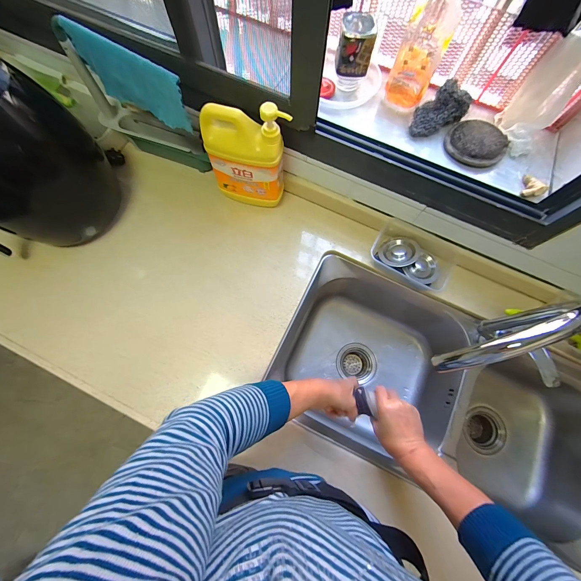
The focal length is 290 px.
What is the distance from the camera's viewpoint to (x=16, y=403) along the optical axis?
4.725 feet

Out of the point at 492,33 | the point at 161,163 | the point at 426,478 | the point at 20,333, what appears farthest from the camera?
the point at 161,163

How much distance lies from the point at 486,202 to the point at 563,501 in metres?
0.65

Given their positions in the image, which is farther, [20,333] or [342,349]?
[342,349]

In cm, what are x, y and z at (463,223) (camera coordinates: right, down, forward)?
(34.3, -13.2, 56.6)

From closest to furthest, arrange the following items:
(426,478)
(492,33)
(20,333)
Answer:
(426,478)
(492,33)
(20,333)

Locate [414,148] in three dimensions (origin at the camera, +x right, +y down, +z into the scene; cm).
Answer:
(25.5, -29.3, 59.0)

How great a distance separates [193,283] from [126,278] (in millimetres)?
161

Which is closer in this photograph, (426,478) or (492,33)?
(426,478)

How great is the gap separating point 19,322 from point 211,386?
0.44 m

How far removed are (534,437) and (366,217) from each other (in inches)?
27.44

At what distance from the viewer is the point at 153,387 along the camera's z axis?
1.880 ft

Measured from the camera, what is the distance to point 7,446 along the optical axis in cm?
141.9

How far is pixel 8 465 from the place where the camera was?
4.684 feet

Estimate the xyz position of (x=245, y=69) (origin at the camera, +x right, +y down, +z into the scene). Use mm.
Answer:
(-124, -607, 785)

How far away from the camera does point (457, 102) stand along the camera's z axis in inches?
21.42

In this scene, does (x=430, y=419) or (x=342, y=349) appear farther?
(x=342, y=349)

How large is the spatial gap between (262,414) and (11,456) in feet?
6.08

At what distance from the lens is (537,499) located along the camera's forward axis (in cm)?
63.4

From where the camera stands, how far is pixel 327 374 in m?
0.79

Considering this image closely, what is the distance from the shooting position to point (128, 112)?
2.235 feet

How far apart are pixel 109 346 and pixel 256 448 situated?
37.8 cm

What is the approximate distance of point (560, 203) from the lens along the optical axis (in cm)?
48.9
